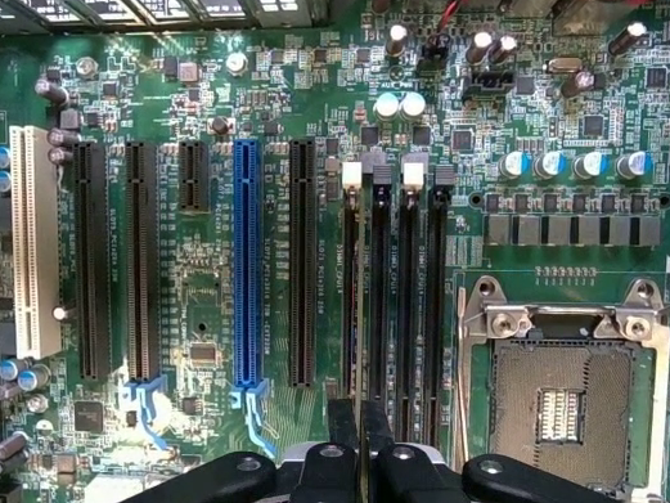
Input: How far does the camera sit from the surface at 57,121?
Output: 19 centimeters.
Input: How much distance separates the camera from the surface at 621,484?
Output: 19 centimeters.
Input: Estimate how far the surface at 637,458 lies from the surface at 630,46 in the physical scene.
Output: 15 centimeters.
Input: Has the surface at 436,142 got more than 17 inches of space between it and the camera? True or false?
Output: False.
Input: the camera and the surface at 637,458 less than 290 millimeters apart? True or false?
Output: True.
